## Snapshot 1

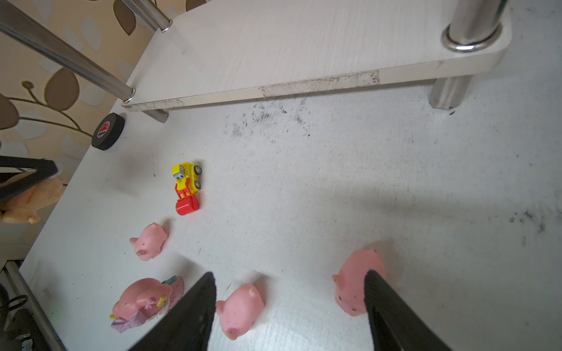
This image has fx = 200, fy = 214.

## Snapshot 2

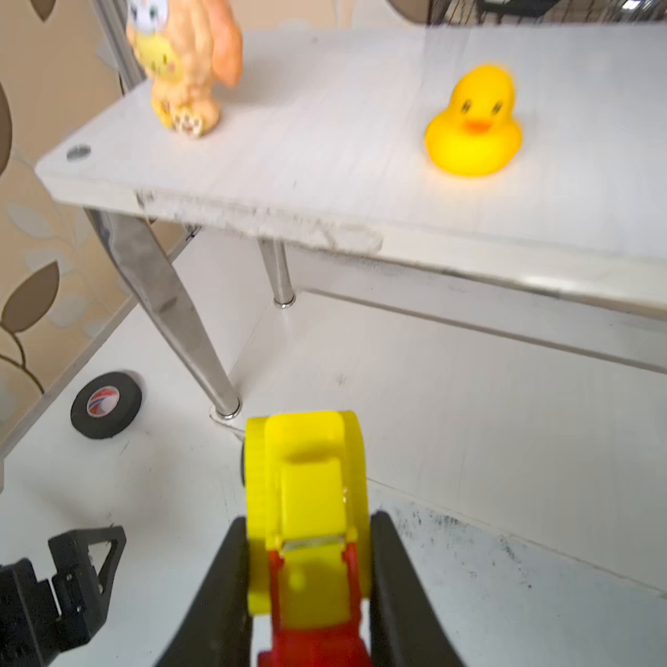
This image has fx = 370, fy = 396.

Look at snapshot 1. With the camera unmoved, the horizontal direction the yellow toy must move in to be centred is right.
